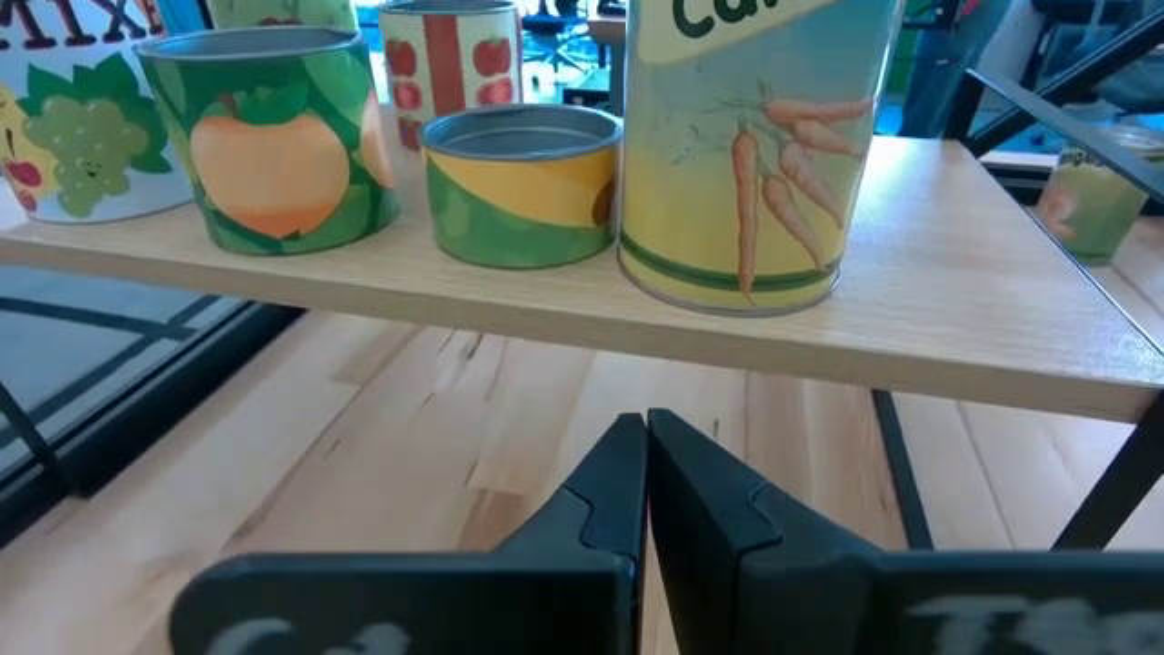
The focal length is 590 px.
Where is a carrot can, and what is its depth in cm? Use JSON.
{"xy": [753, 73], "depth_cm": 12.1}
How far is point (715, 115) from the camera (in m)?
0.128
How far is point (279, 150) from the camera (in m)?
0.164
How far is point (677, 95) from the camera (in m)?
0.130
